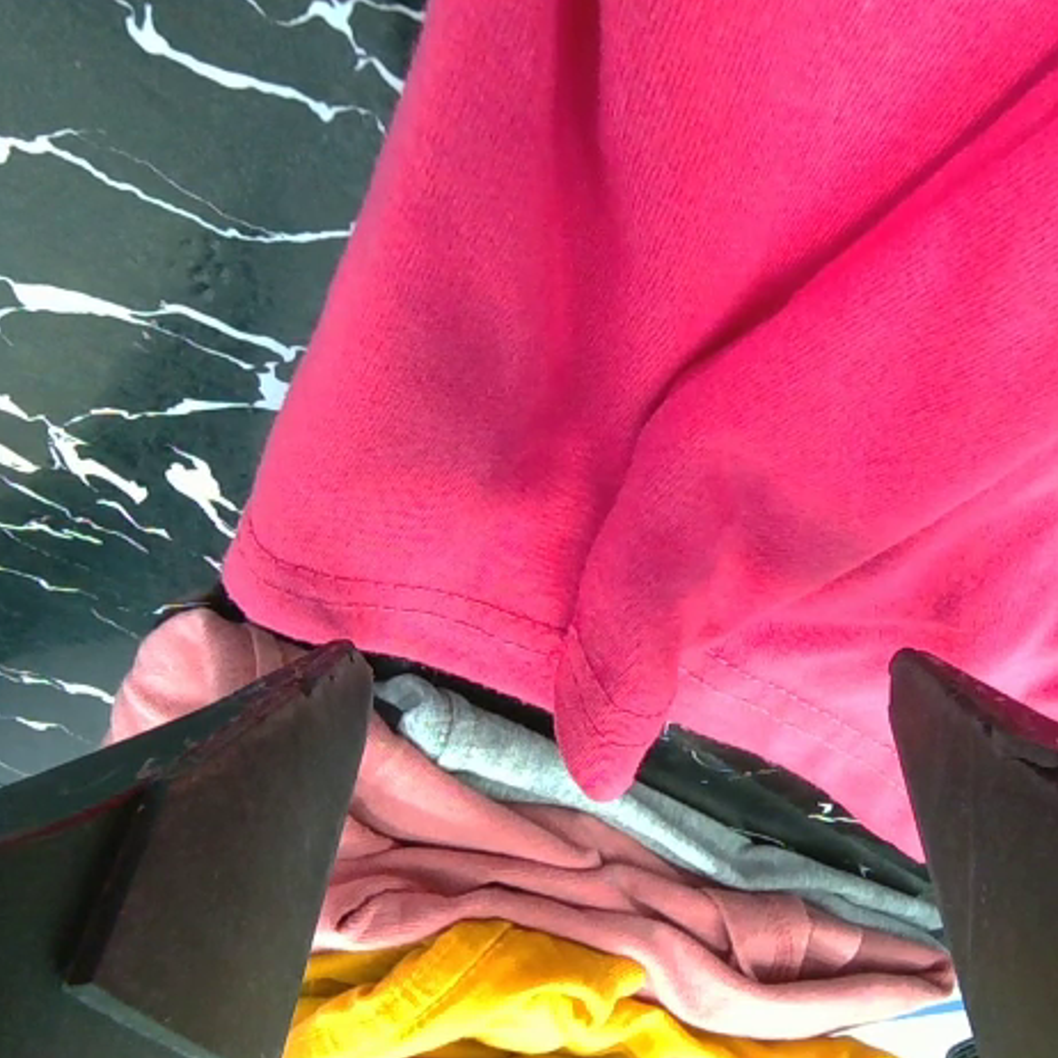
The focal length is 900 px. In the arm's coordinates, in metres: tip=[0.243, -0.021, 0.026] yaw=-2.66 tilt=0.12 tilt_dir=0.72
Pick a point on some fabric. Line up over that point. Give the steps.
Fabric: pixel (436, 857)
Going straight down, the gripper lands at: (633, 662)
Error right in the picture ≈ -0.043 m
Error up in the picture ≈ -0.074 m
Picture right, in the arm's axes = (cos(yaw), sin(yaw)) = (cos(-2.66), sin(-2.66)) = (-0.886, -0.463)
Picture up, in the arm's axes = (-sin(yaw), cos(yaw)) = (0.463, -0.886)
Move = error right * picture right + error up * picture up = -0.043 * (-0.886, -0.463) + (-0.074) * (0.463, -0.886) = (0.004, 0.085) m
Target = tip + move = (0.243, -0.021) + (0.004, 0.085) = (0.247, 0.064) m
Distance to move = sqrt(0.004^2 + 0.085^2) = 0.085 m
Lined up already (within 0.02 m)? 0.085 >= 0.02, so no
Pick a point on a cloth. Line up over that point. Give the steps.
Cloth: pixel (500, 985)
Going straight down, the gripper lands at: (633, 662)
Error right in the picture ≈ -0.023 m
Error up in the picture ≈ -0.079 m
Picture right, in the arm's axes = (cos(yaw), sin(yaw)) = (cos(-2.66), sin(-2.66)) = (-0.886, -0.463)
Picture up, in the arm's axes = (-sin(yaw), cos(yaw)) = (0.463, -0.886)
Move = error right * picture right + error up * picture up = -0.023 * (-0.886, -0.463) + (-0.079) * (0.463, -0.886) = (-0.016, 0.081) m
Target = tip + move = (0.243, -0.021) + (-0.016, 0.081) = (0.227, 0.060) m
Distance to move = sqrt((-0.016)^2 + 0.081^2) = 0.083 m
Lined up already (within 0.02 m)? 0.083 >= 0.02, so no
